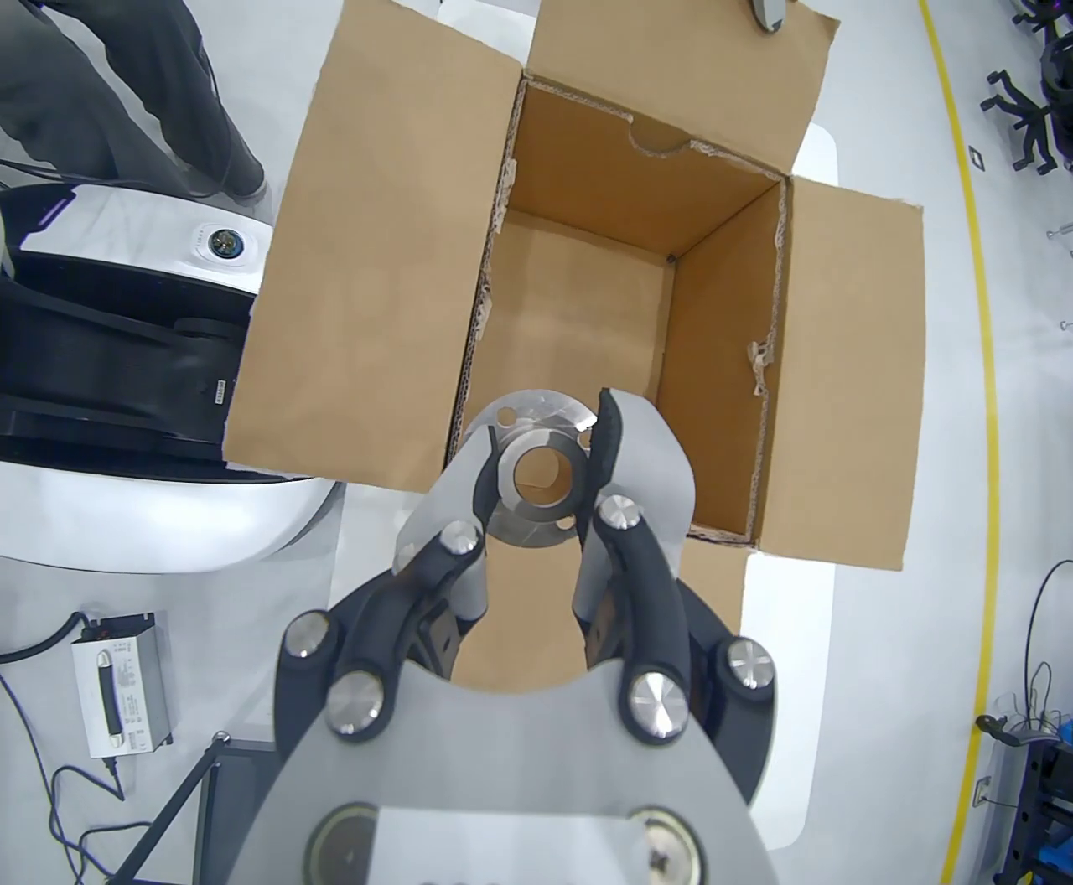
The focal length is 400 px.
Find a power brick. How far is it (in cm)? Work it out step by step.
Pixel: (121, 692)
Edge pixels: (110, 619), (129, 754)
Apparent span = √((129 − 110)² + (754 − 619)²) = 136 px
True span ≈ 27.0 cm
Distance from the camera = focal length × true span ÷ apparent span = 400 × 27.0 ÷ 136 = 79.4 cm
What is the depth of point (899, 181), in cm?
151.8
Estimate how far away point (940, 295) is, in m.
1.518
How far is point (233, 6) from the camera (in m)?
0.963
